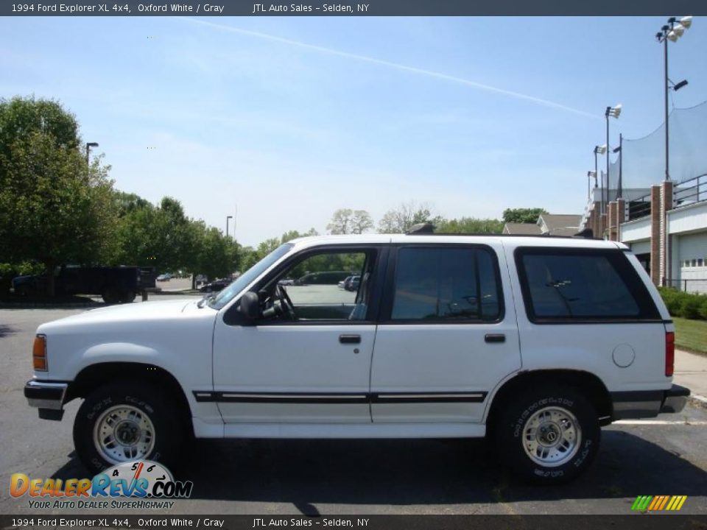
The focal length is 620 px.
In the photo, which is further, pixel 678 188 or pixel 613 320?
pixel 678 188

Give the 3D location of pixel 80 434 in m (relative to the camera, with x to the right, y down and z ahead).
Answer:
(-2.18, 1.36, 4.93)

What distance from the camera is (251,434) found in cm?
493

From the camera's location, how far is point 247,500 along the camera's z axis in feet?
15.5

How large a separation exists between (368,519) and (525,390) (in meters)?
1.68

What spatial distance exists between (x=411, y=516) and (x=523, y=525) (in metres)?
0.80

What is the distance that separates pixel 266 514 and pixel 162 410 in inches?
46.9

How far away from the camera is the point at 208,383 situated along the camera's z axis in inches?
193

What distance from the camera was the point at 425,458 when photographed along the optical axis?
19.3 ft

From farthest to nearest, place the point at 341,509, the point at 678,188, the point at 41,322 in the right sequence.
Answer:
the point at 678,188 → the point at 41,322 → the point at 341,509

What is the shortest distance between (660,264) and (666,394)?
26.0 meters

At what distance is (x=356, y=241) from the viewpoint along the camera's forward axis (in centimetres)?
532

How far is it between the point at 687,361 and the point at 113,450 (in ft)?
34.7

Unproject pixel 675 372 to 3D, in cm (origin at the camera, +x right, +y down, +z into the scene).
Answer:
(545, 181, 1044)

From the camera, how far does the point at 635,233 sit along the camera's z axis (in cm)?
3306

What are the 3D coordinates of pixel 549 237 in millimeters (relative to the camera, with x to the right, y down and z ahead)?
(1777, -250, 5586)

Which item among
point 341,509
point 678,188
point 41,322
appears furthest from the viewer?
point 678,188

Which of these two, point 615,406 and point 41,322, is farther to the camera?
point 41,322

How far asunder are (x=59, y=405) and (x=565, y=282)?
14.1 ft

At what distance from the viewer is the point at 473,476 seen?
17.7 feet

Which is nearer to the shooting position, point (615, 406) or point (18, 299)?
point (615, 406)

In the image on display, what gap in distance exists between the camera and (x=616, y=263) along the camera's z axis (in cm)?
536

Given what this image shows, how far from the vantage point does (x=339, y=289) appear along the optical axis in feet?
18.7
